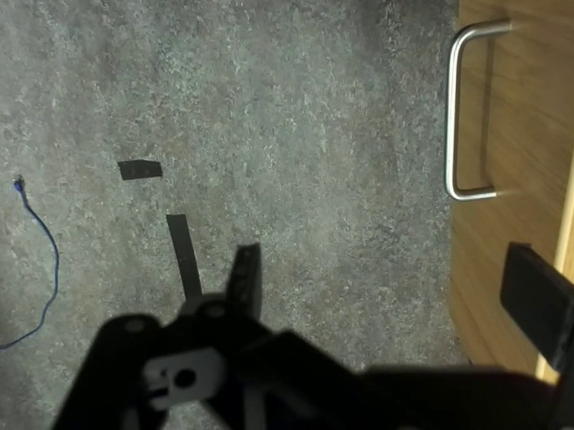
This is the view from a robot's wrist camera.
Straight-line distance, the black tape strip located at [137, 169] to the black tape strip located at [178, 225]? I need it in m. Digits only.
0.181
